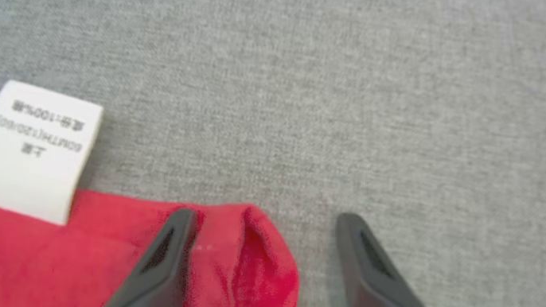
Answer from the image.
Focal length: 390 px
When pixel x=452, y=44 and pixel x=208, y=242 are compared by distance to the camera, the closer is pixel x=208, y=242.
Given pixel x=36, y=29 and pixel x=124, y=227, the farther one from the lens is pixel x=36, y=29.
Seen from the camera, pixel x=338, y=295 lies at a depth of 9cm.
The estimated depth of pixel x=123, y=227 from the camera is 9cm.
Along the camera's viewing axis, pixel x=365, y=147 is 11cm out.
